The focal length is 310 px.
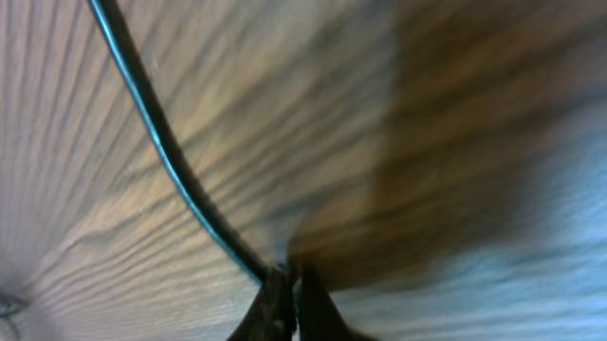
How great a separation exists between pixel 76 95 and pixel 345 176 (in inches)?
3.84

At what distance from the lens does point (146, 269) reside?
140 mm

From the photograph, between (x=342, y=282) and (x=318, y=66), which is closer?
(x=318, y=66)

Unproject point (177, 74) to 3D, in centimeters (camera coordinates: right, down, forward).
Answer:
(-3.3, -2.6, 8.4)

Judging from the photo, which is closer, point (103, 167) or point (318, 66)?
point (318, 66)

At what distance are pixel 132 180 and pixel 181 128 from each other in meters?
0.039

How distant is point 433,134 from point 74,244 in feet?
0.599

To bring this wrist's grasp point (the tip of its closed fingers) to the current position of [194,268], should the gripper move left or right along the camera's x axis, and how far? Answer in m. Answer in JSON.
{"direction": "left", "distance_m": 0.042}

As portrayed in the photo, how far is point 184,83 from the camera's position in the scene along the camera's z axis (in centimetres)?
8.4

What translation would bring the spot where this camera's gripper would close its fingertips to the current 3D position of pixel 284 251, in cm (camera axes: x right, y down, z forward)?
(-0.5, -0.9, 0.2)

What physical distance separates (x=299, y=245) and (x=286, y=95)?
45 mm

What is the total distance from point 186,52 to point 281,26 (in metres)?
0.028

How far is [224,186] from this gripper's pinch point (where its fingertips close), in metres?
0.038

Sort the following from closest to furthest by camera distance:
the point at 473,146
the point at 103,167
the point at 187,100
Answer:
the point at 473,146 < the point at 187,100 < the point at 103,167

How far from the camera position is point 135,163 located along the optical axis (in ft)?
0.356

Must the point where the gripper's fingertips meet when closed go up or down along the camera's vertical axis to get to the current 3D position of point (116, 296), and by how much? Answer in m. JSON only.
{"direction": "down", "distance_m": 0.036}

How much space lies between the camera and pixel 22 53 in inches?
4.25

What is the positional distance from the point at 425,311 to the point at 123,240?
125 millimetres

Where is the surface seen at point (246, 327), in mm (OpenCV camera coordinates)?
(-11, 31, 61)

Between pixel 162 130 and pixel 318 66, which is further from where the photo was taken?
pixel 162 130

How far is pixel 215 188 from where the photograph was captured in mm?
97

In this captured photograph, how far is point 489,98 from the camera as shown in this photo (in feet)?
0.184

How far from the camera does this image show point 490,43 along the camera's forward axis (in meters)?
0.053

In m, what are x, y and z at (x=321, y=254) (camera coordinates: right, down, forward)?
(0.006, 0.025, 0.090)

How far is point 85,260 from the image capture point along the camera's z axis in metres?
0.164

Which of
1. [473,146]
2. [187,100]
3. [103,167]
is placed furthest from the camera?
[103,167]

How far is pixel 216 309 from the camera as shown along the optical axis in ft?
0.424
